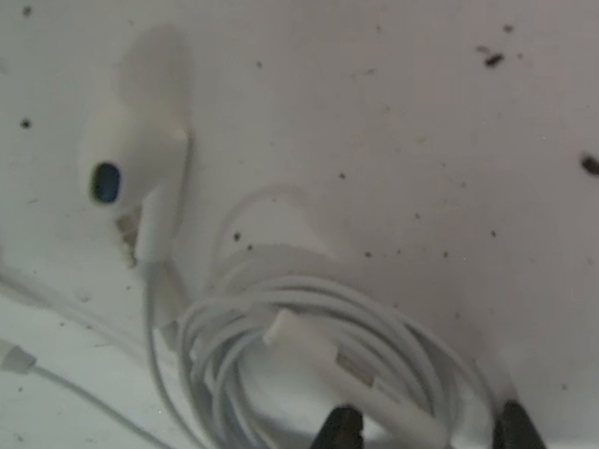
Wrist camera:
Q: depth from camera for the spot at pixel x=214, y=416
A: Approximately 121 mm
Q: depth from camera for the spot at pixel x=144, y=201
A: Approximately 104 mm
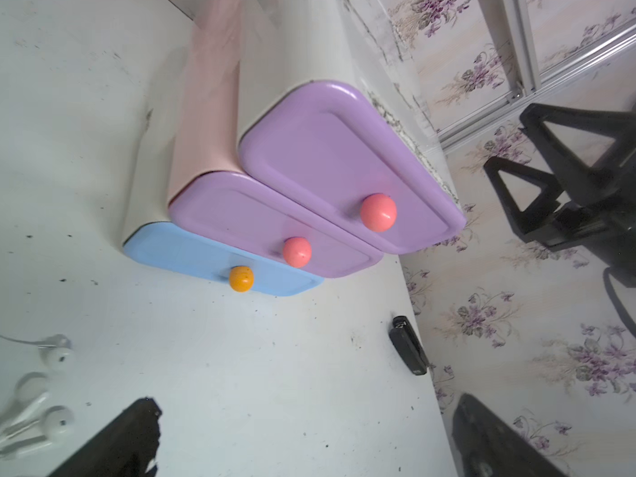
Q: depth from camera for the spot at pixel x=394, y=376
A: Approximately 530 mm
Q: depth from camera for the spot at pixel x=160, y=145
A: Approximately 247 mm
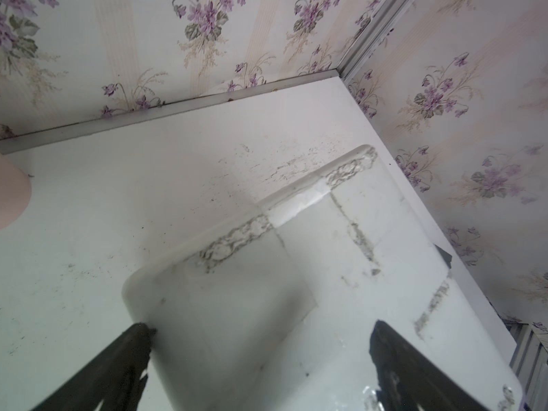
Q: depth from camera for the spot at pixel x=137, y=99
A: Approximately 363 mm
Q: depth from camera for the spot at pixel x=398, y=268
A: Approximately 153 mm
